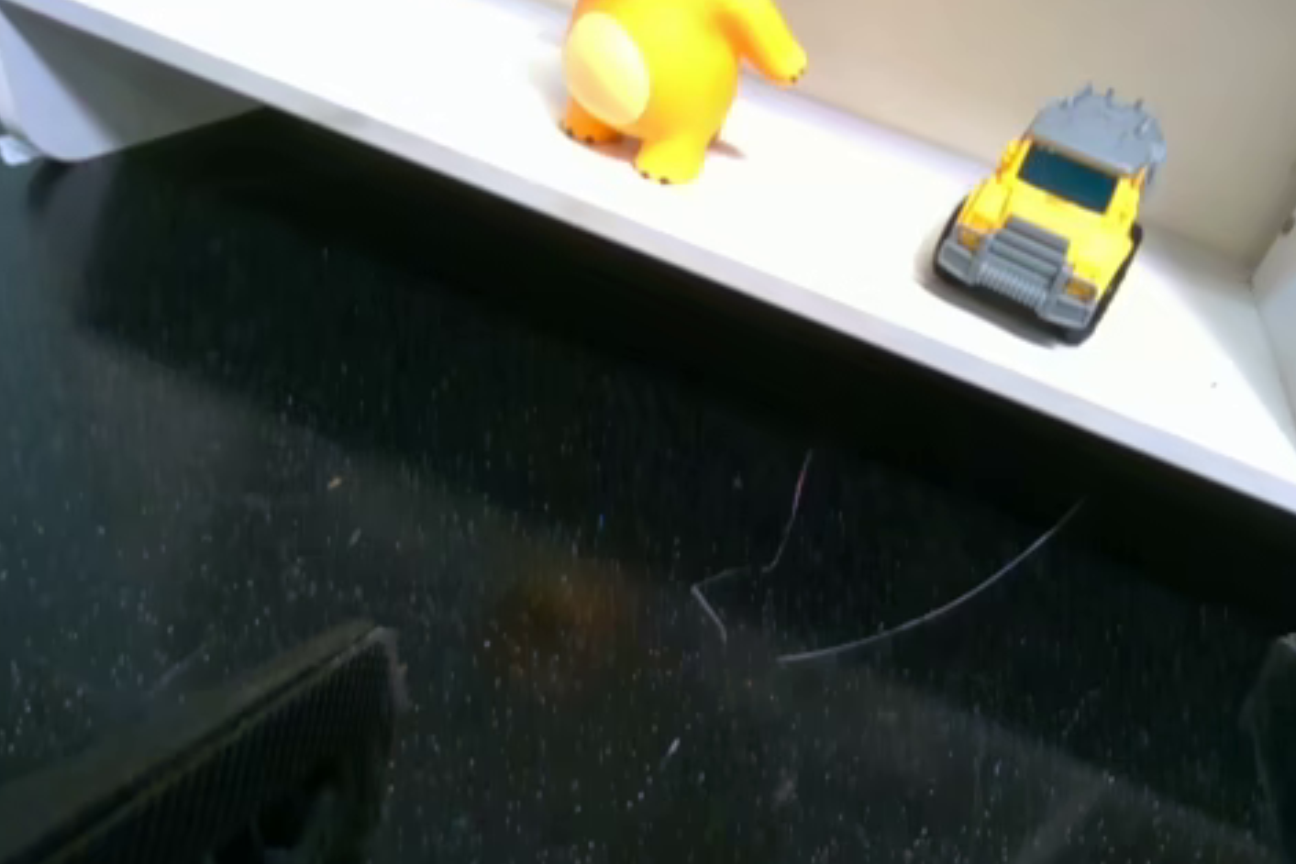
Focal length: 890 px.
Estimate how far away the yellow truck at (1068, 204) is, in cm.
30.6
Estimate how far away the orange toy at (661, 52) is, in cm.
32.0
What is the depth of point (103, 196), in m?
0.40
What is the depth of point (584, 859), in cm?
22.7
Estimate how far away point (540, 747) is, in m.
0.25
